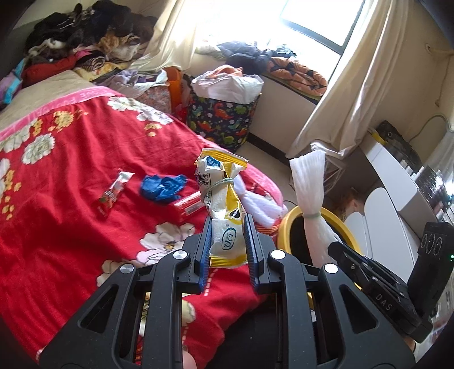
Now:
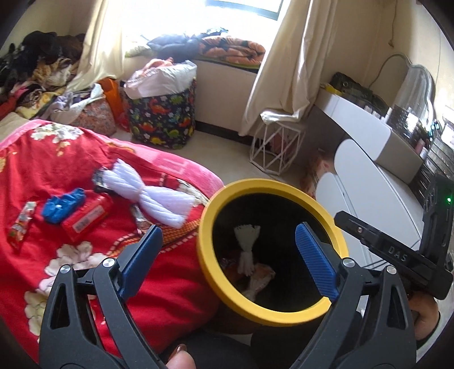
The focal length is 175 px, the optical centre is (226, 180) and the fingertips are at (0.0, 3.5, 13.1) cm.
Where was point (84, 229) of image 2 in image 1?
[192, 213]
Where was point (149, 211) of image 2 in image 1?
[251, 212]
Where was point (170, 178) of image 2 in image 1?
[259, 188]
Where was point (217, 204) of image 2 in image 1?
[292, 217]
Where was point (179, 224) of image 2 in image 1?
[271, 226]
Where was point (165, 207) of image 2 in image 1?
[263, 211]
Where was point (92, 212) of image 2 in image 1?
[200, 200]
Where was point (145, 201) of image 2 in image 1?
[248, 203]
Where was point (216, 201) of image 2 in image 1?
[292, 215]
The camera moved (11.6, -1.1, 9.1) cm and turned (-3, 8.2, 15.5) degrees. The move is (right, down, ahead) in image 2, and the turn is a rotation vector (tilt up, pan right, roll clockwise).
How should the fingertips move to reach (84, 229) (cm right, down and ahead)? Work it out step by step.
In image 1: (192, 213)
Lens distortion: too large to triangulate
Depth ≈ 17.2 cm
Right of the camera ≈ -19.4 cm
Down from the camera ≈ 6.7 cm
From the fingertips = (right, down, depth) - fingertips = (-19.4, 6.7, 17.2) - (0.0, 3.5, 13.1) = (-19.4, 3.2, 4.1) cm
Between the fingers? no
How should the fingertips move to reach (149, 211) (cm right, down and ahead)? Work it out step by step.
In image 1: (251, 212)
Lens distortion: too large to triangulate
Depth ≈ 22.0 cm
Right of the camera ≈ -10.6 cm
Down from the camera ≈ 4.3 cm
From the fingertips = (right, down, depth) - fingertips = (-10.6, 4.3, 22.0) - (0.0, 3.5, 13.1) = (-10.6, 0.8, 8.9) cm
Between the fingers? no
